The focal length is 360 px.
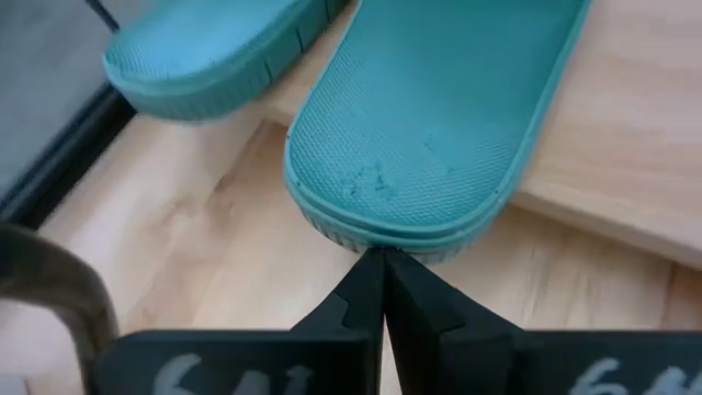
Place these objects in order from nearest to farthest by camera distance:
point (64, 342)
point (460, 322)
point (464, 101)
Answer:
point (460, 322) → point (464, 101) → point (64, 342)

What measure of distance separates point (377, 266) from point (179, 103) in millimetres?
122

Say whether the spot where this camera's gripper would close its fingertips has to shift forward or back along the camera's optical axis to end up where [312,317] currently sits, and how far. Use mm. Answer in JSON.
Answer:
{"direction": "back", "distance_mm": 47}

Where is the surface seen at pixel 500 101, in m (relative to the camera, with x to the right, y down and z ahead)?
(0.057, -0.039, 0.138)

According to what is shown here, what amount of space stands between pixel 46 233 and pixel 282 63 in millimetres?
188

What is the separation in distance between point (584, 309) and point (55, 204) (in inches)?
12.00

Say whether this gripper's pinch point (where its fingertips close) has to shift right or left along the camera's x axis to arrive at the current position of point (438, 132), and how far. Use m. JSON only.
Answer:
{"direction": "right", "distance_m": 0.022}

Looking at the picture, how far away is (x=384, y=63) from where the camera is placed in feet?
0.486

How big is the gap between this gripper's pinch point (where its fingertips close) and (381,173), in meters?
0.033

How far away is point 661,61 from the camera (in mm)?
159

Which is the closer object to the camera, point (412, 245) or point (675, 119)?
point (412, 245)

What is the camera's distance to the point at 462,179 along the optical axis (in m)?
0.124

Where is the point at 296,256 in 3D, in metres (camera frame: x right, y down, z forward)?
(-0.030, 0.029, 0.190)

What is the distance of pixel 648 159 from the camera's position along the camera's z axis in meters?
0.140

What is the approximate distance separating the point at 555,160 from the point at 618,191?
2.5 centimetres

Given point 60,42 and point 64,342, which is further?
point 60,42

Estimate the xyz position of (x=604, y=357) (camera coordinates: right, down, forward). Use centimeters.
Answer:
(2.5, 1.6, 3.5)

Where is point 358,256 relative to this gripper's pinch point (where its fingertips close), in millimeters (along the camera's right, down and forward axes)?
(-8, 9, 75)

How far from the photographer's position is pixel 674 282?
156 mm

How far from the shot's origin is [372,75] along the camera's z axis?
0.146 meters

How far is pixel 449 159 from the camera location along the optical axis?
128 mm

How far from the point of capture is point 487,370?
0.141 ft

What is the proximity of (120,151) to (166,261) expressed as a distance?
0.095 metres

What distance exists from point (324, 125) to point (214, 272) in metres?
0.109

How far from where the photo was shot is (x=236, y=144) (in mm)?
230

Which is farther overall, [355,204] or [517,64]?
[517,64]

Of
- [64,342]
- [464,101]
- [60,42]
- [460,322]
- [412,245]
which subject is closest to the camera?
[460,322]
